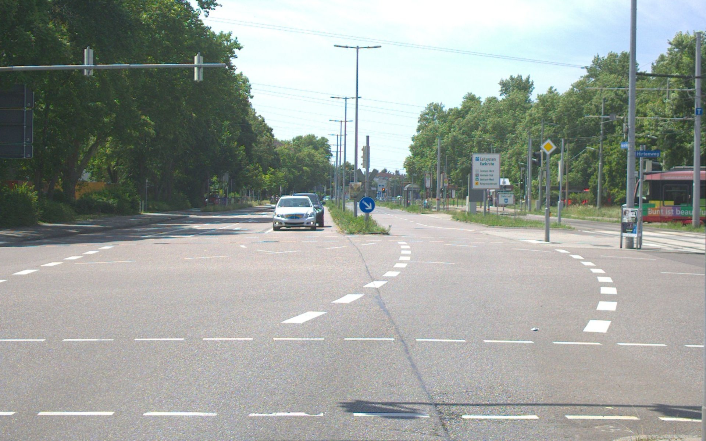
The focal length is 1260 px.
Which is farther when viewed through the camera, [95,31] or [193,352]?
[95,31]

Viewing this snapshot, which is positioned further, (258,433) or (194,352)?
(194,352)

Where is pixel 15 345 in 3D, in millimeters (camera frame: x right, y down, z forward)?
(-3239, 1241, 12172)

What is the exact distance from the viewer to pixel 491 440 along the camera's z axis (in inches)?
306

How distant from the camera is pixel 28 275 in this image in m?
22.5

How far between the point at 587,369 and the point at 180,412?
13.4ft

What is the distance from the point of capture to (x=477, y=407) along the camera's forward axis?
8.88 m

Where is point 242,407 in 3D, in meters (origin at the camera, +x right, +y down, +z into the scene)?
(-0.76, 1.33, 8.81)

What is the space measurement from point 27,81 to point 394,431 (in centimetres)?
3987

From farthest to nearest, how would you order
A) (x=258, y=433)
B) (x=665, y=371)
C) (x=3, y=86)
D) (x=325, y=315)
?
1. (x=3, y=86)
2. (x=325, y=315)
3. (x=665, y=371)
4. (x=258, y=433)

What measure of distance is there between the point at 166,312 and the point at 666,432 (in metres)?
8.64

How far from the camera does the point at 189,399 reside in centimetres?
910

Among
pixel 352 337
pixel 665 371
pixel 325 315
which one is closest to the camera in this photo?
pixel 665 371

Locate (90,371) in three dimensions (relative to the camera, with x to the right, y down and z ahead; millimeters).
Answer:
(-2169, 1289, 10498)

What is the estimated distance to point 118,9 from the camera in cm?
4926

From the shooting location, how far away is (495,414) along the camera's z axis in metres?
8.66

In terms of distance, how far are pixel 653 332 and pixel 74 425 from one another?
8.14 metres

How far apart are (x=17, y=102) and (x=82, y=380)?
3920 centimetres

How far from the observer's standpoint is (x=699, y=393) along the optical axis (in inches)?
391

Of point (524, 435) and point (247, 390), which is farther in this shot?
point (247, 390)

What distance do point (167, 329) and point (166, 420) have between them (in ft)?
18.1

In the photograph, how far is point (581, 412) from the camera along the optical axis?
8826 mm

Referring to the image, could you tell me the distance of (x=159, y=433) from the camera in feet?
25.6
